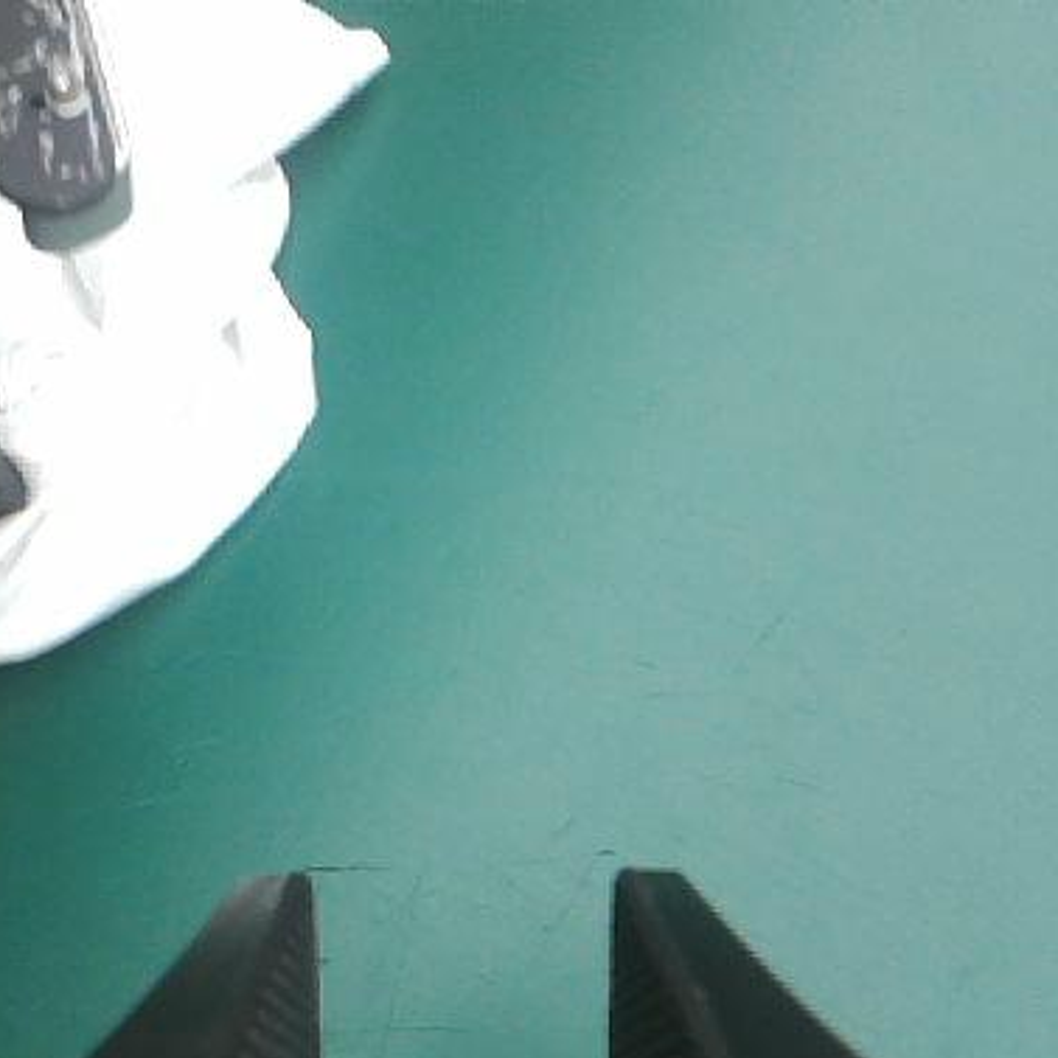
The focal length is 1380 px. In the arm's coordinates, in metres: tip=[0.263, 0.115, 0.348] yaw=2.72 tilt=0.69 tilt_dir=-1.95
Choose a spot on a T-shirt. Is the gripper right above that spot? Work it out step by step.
T-shirt: pixel (172, 369)
Going straight down, the gripper lands at: (465, 1048)
Error right in the image ≈ -0.087 m
Error up in the image ≈ 0.187 m
Image right, in the arm's axes = (cos(yaw), sin(yaw)) = (cos(2.72), sin(2.72)) = (-0.912, 0.409)
Image up, in the arm's axes = (-sin(yaw), cos(yaw)) = (-0.409, -0.912)
Move = error right * image right + error up * image up = -0.087 * (-0.912, 0.409) + 0.187 * (-0.409, -0.912) = (0.003, -0.206) m
New position = tip + move = (0.263, 0.115) + (0.003, -0.206) = (0.266, -0.091) m
Length of the move = sqrt(0.003^2 + (-0.206)^2) = 0.206 m
Lined up (within 0.02 m)? 0.206 >= 0.02, so no
